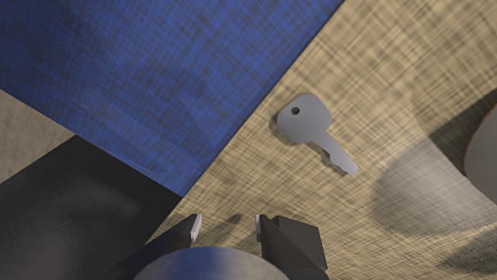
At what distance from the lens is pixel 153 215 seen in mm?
458

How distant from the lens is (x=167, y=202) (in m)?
0.501

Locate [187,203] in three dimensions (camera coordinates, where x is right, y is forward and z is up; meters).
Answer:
(-0.041, 0.140, -0.044)

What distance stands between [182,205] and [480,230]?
19.7 cm

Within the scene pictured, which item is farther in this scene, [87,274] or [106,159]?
[106,159]

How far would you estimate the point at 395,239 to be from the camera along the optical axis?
0.143 metres

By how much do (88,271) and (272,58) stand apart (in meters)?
0.440

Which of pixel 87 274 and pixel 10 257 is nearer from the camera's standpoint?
pixel 10 257

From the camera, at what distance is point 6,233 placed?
0.296 metres

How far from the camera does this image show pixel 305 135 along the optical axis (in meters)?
0.100

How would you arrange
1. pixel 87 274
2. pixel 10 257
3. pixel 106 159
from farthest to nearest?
1. pixel 106 159
2. pixel 87 274
3. pixel 10 257

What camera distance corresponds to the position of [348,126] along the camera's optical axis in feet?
0.328

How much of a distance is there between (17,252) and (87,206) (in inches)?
4.03

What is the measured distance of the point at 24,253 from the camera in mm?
295

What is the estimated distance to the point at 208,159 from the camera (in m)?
0.121

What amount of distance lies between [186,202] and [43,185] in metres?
0.393

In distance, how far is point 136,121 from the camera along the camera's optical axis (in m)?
0.111

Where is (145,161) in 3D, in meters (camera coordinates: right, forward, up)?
(-0.063, 0.125, -0.013)

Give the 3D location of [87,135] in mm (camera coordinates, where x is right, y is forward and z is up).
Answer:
(-94, 118, 2)

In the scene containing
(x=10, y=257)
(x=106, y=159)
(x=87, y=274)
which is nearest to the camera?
(x=10, y=257)

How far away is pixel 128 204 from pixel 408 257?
0.476m
